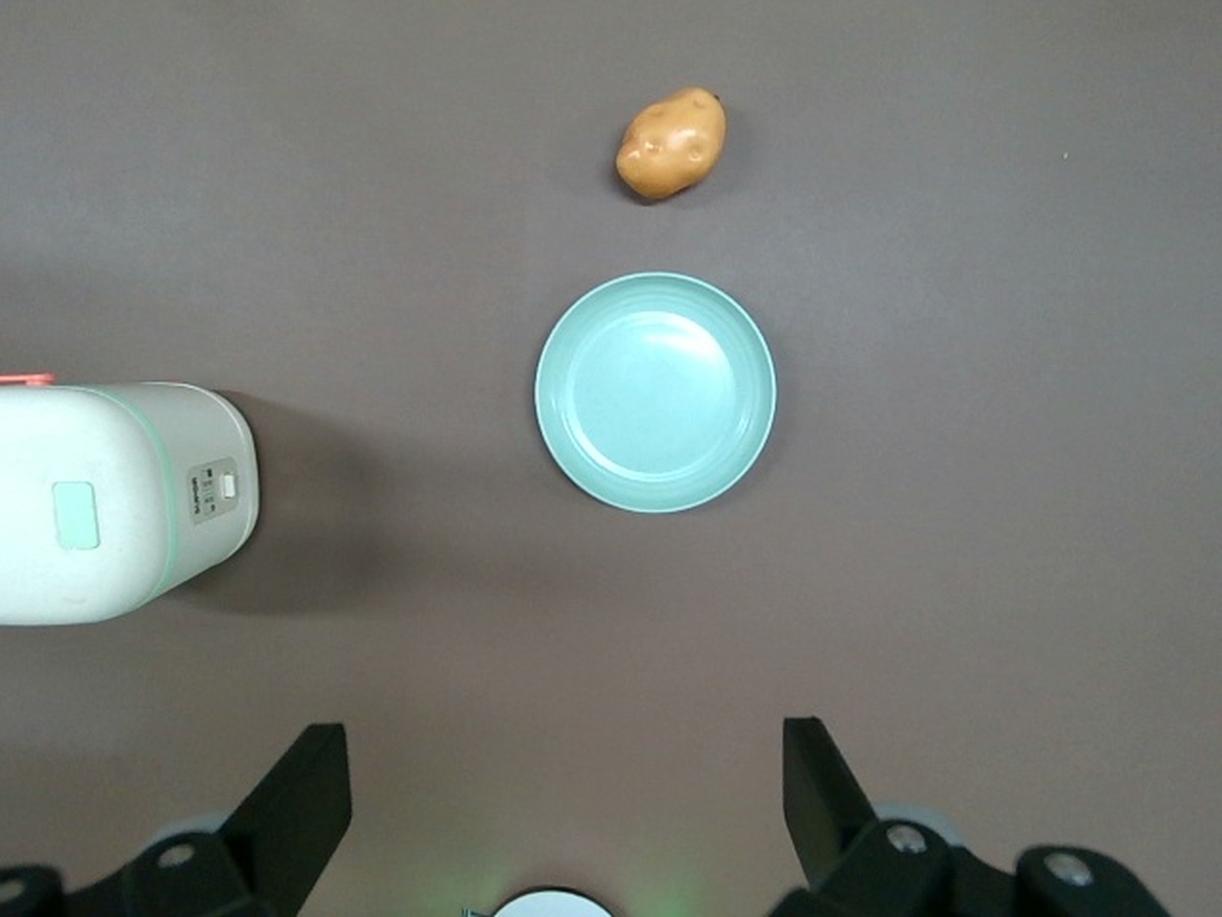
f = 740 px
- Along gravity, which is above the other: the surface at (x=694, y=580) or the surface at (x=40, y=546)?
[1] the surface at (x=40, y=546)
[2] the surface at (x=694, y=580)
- 1
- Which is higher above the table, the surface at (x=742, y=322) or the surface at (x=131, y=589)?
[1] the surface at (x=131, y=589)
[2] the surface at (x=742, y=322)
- 1
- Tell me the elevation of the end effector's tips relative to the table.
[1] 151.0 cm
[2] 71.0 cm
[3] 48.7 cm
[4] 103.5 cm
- 3
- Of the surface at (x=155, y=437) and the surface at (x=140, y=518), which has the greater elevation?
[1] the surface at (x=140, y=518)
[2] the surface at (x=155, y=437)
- 1
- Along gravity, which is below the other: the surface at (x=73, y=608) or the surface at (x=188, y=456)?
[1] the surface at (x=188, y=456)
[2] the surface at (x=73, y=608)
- 1
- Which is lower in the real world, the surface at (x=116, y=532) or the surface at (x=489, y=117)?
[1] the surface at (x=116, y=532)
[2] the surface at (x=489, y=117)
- 2
